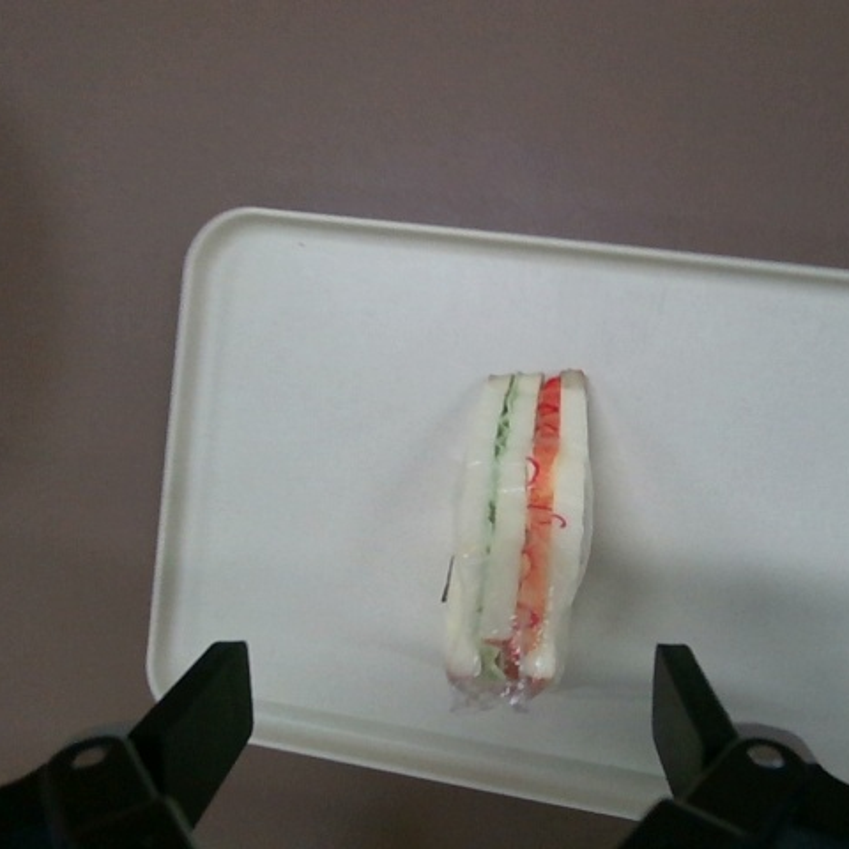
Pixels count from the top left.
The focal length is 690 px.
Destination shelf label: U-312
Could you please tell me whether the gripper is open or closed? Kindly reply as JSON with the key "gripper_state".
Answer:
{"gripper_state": "open"}
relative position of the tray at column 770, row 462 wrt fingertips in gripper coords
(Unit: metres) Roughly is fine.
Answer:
0.14 right; 0.01 up; 0.16 forward
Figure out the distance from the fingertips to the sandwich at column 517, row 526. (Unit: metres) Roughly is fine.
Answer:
0.10
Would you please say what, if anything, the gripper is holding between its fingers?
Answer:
The gripper isn't holding anything between its fingers.
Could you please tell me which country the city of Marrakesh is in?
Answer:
Morocco
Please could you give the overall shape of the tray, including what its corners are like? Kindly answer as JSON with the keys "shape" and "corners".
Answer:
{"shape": "rectangular", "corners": "rounded"}
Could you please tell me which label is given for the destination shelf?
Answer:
The destination shelf is labelled U-312.
